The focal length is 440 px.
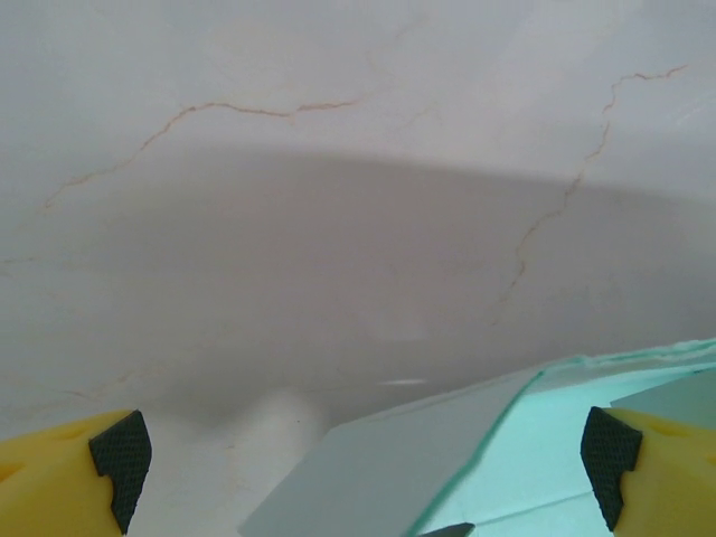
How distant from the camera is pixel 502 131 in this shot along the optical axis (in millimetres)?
219

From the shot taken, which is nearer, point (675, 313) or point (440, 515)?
point (440, 515)

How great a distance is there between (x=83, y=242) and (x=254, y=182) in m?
0.064

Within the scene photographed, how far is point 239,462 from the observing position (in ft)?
0.486

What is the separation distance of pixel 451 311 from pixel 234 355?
89 millimetres

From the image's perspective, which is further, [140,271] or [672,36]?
[672,36]

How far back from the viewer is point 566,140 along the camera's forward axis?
23.0 centimetres

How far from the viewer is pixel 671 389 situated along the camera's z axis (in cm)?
20.3

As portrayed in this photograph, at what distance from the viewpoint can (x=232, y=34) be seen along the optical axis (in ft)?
0.613

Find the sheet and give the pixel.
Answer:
(448, 459)

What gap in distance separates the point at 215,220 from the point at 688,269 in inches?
9.55

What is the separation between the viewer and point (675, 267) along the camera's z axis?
23.1 centimetres

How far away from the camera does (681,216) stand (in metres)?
0.243

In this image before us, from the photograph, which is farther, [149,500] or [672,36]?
[672,36]

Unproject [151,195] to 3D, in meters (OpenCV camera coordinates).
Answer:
(-0.076, -0.027, 0.161)

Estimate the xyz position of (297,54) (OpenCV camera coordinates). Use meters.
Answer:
(-0.027, -0.095, 0.194)

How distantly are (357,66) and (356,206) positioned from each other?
0.227 feet

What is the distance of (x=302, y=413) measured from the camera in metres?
0.158
